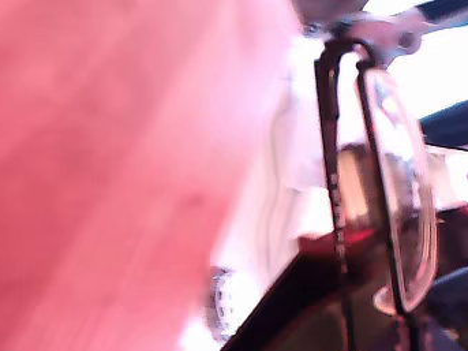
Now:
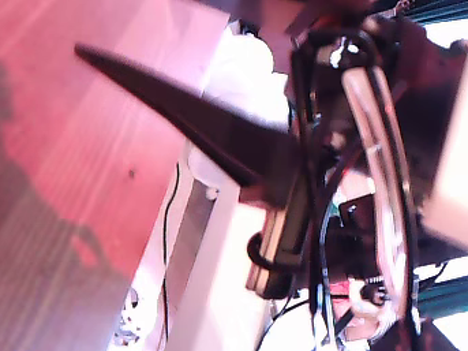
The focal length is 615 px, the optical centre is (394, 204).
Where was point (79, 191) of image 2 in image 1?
[143, 221]
